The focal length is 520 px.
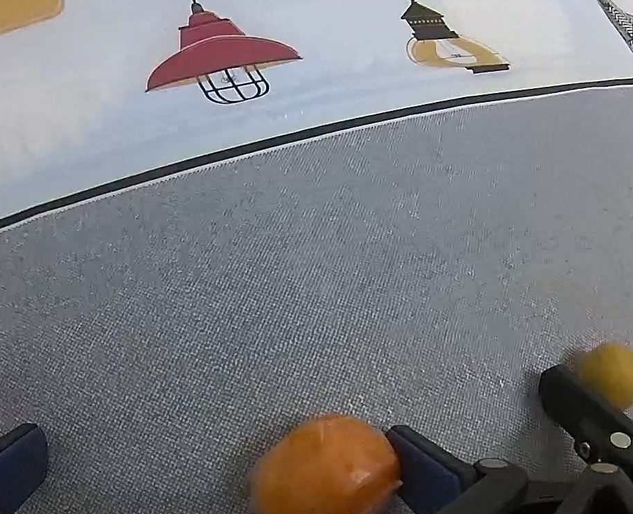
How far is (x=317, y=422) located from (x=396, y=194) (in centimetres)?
10.8

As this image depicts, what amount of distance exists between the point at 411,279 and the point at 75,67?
189 millimetres

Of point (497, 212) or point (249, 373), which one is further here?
point (497, 212)

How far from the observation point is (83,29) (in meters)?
0.230

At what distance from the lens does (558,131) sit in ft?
0.834

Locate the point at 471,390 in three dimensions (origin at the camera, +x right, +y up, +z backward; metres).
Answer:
(0.054, -0.043, -0.163)

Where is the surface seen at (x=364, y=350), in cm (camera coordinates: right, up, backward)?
(1.6, -3.0, -16.7)

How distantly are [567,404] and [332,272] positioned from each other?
0.307ft

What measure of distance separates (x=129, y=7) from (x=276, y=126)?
11.0 centimetres

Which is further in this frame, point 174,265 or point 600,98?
point 600,98

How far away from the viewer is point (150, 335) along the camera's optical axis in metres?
0.161

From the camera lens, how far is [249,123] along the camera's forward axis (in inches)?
8.80

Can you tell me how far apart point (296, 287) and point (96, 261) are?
0.240 ft

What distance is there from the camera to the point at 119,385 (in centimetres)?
14.9

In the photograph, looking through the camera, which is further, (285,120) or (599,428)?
(285,120)

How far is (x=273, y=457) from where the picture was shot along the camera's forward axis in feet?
0.430

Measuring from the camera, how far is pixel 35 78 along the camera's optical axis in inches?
8.58

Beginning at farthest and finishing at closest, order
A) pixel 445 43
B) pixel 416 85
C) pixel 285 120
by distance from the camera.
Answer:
pixel 445 43
pixel 416 85
pixel 285 120

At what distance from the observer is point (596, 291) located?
0.640 ft

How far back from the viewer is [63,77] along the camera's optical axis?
22.2 cm

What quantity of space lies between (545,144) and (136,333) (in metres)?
0.217

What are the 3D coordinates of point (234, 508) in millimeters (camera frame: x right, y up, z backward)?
(-22, -72, -133)

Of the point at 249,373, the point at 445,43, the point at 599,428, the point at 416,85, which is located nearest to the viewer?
the point at 599,428
